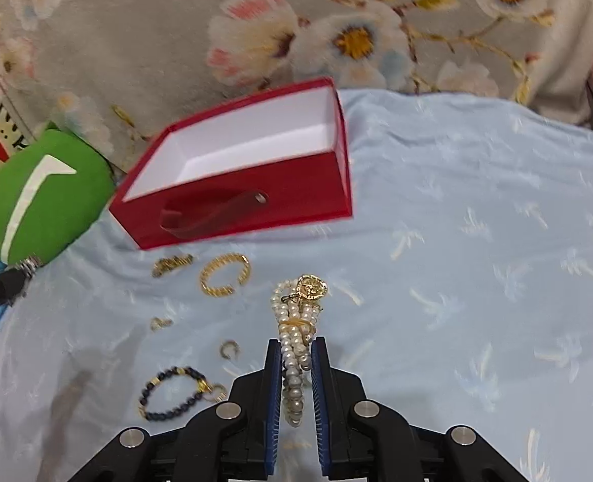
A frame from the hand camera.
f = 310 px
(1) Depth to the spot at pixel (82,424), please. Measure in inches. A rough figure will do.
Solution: Approx. 9 in.
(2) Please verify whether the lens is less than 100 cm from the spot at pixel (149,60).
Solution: Yes.
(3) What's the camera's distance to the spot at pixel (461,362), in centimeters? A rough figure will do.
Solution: Approx. 20 cm.
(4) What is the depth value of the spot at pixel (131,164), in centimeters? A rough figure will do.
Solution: Approx. 66 cm.
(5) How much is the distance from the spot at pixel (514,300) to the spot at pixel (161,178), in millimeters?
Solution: Approx. 555 mm.
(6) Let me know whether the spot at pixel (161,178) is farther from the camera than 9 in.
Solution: Yes.
